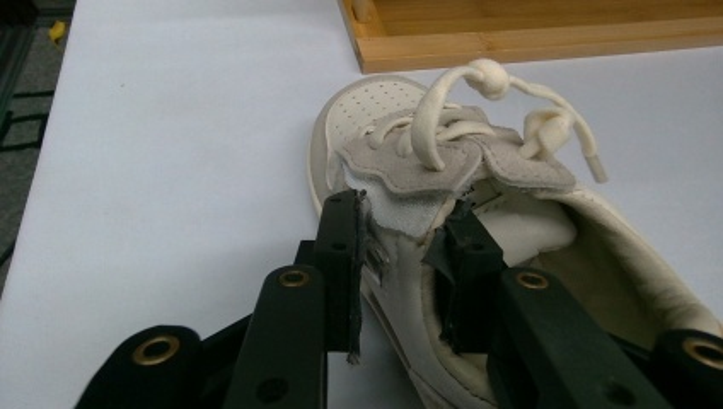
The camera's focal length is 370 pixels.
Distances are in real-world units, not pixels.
Straight-line distance, the spot at 549,50 to the spot at 23,193: 117.5 centimeters.
Ranking the spot at 4,125 and the spot at 40,259 by depth, the farther comes out as the spot at 4,125.
The distance between the lens and the spot at 23,193 is 90.9 centimeters.
The distance between the lens and the spot at 549,50 is 23.4 centimeters.
As the crow flies, the spot at 4,125 to the spot at 451,270 is 137.9 centimeters.
In the real scene, the spot at 40,259 and the spot at 261,169 are separated by 9.3 centimeters, point to point.
